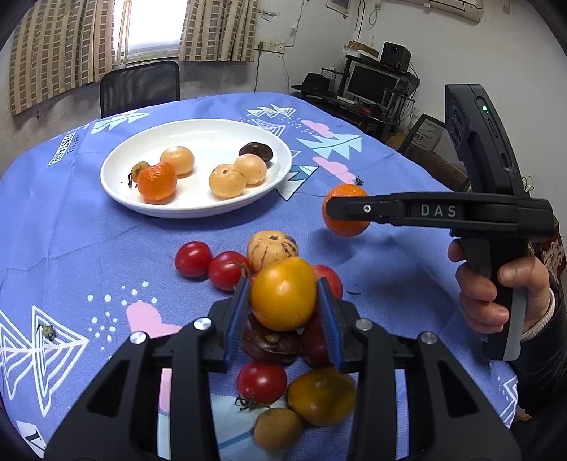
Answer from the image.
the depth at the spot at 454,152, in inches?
45.5in.
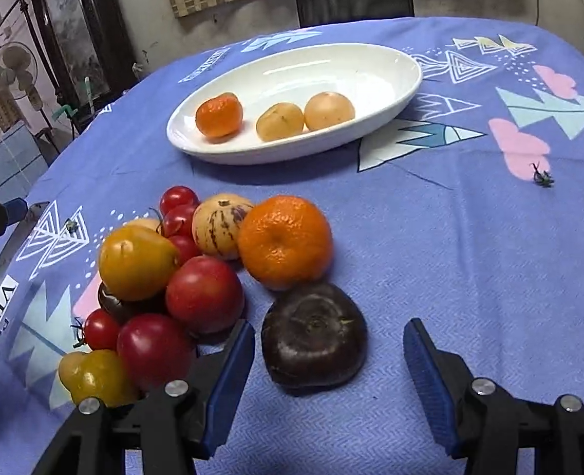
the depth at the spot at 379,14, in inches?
35.3in.
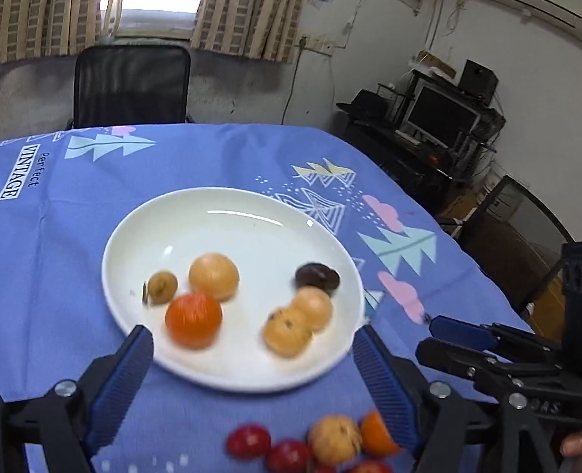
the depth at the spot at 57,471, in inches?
1.3in.
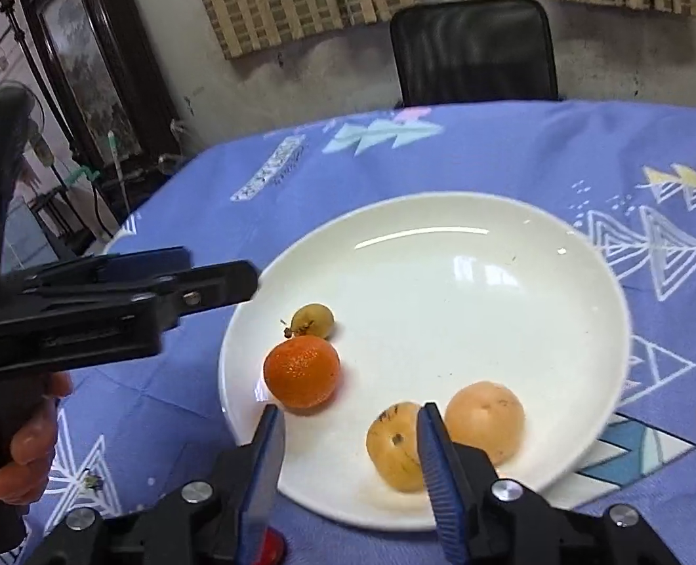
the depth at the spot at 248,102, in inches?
56.4in.
